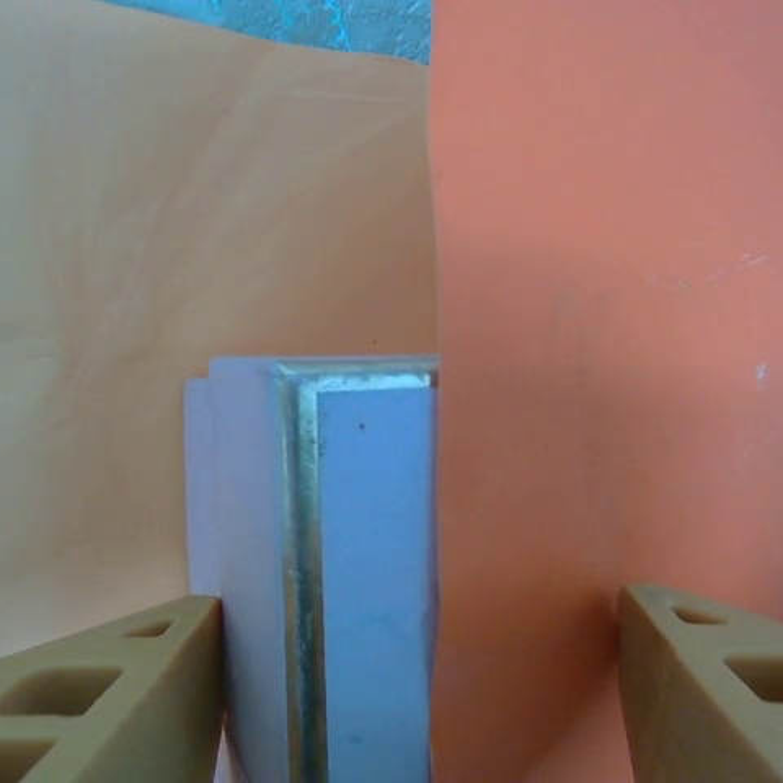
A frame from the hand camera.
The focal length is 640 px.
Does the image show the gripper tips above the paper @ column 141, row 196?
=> no
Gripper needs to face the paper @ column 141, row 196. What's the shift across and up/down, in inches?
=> left 2.1, up 2.0
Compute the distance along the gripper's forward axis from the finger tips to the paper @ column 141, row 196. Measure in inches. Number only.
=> 2.2
